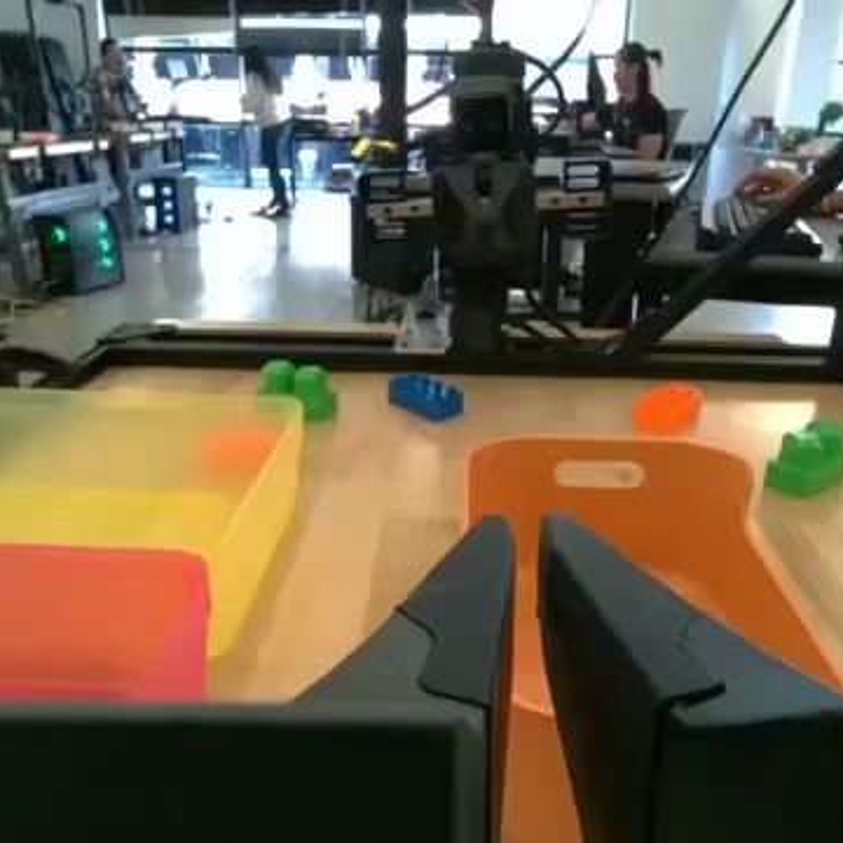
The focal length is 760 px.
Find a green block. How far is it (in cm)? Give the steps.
Position in the image: (811, 464)
Edge pixels: (807, 427), (807, 495)
Size in the image = 495 − 427 = 68 px
Real size ≈ 4.7 cm
Distance = focal length × real size ÷ size in the image = 760 × 4.7 ÷ 68 = 52.5 cm
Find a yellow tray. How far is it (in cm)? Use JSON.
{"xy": [94, 469], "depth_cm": 49.7}
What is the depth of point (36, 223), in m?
4.589
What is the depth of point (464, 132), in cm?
54.6
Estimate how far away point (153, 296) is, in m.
4.315
